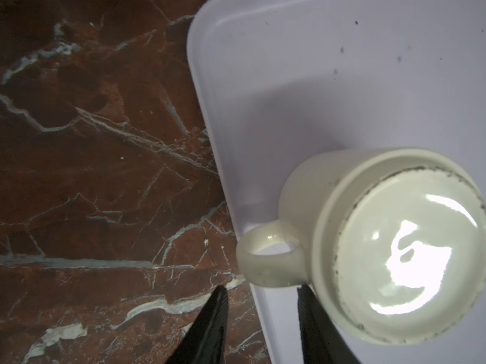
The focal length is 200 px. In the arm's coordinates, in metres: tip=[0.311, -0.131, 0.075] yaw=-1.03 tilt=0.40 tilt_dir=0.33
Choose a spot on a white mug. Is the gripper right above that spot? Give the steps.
White mug: at (384, 217)
Where the gripper would land: (253, 243)
Error right in the image ≈ 0.046 m
Error up in the image ≈ 0.038 m
Image right, in the arm's axes = (cos(yaw), sin(yaw)) = (cos(-1.03), sin(-1.03)) = (0.515, -0.857)
Image up, in the arm's axes = (-sin(yaw), cos(yaw)) = (0.857, 0.515)
Move = error right × image right + error up × image up = 0.046 × (0.515, -0.857) + 0.038 × (0.857, 0.515) = (0.056, -0.020) m
Target = tip + move = (0.311, -0.131) + (0.056, -0.020) = (0.367, -0.151) m
Distance to move = √(0.056² + (-0.020)²) = 0.059 m
Lined up (within 0.02 m)? 0.059 ≥ 0.02, so no
